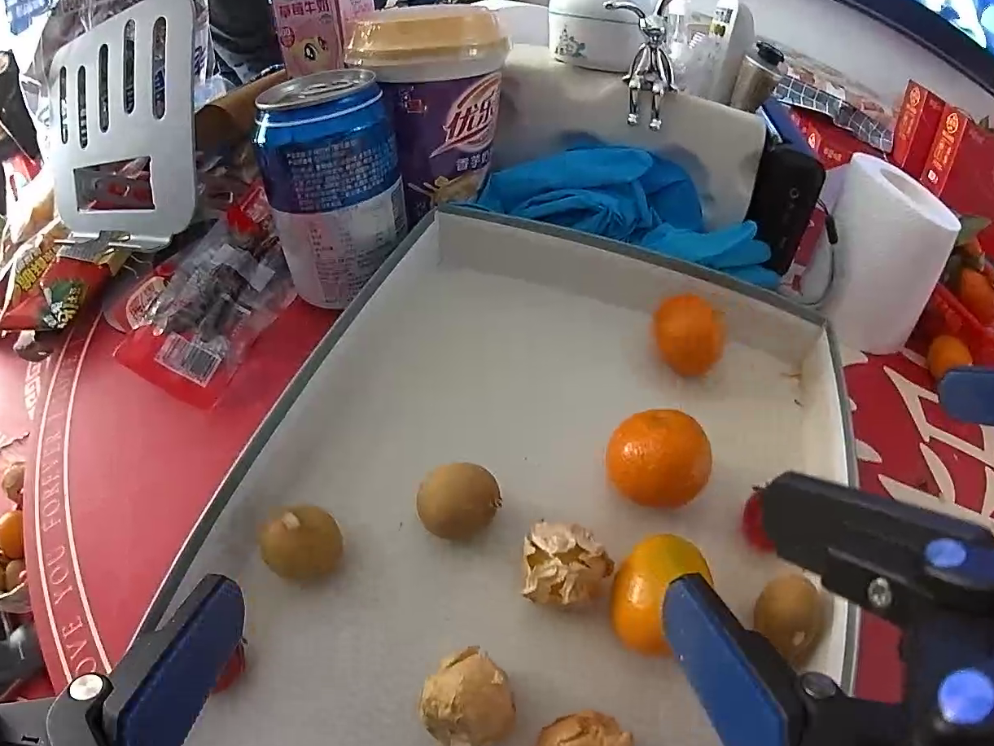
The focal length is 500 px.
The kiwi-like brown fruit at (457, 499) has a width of 0.027 metres.
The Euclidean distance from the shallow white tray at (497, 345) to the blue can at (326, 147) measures 0.115 metres.
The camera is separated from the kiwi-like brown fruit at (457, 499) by 0.155 metres.
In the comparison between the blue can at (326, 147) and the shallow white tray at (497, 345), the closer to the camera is the blue can.
